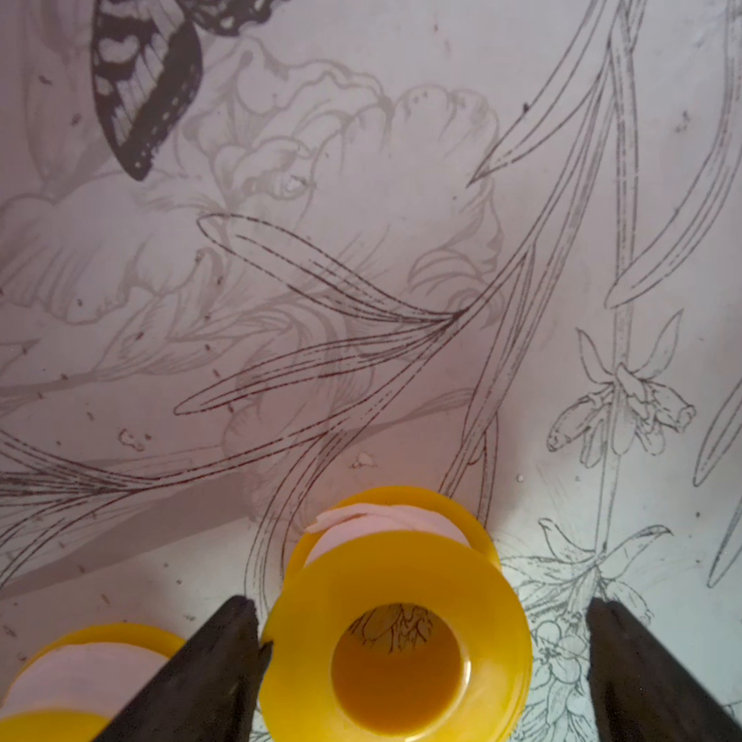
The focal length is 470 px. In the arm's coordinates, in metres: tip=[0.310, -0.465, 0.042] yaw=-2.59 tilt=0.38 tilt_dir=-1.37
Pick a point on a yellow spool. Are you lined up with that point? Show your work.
Yellow spool: pixel (373, 718)
Going straight down, the gripper lands at: (431, 625)
Offset right in the picture ≈ -0.012 m
Offset up in the picture ≈ -0.017 m
Picture right, in the arm's axes = (cos(yaw), sin(yaw)) = (cos(-2.59), sin(-2.59)) = (-0.852, -0.524)
Picture up, in the arm's axes = (-sin(yaw), cos(yaw)) = (0.524, -0.852)
Move = offset right × picture right + offset up × picture up = -0.012 × (-0.852, -0.524) + (-0.017) × (0.524, -0.852) = (0.001, 0.021) m
Target = tip + move = (0.310, -0.465) + (0.001, 0.021) = (0.311, -0.444) m
Length of the move = √(0.001² + 0.021²) = 0.021 m
Lined up (within 0.02 m)? 0.021 ≥ 0.02, so no
